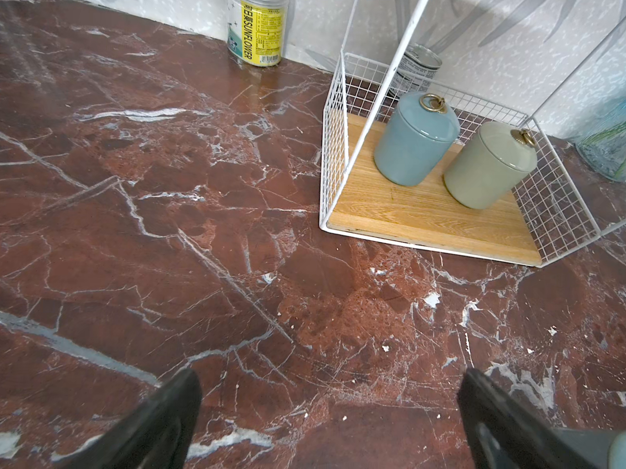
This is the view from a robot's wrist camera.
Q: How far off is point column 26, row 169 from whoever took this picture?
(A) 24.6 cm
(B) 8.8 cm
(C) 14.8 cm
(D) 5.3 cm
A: A
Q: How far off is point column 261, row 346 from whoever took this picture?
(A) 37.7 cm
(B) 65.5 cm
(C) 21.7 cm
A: C
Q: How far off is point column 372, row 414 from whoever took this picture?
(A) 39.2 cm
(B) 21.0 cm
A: B
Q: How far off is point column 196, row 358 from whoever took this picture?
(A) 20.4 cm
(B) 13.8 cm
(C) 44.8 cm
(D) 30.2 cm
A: A
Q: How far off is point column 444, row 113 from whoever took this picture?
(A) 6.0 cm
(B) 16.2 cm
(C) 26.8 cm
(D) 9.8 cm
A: C
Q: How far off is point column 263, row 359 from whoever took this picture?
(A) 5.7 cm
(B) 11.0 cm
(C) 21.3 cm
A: C
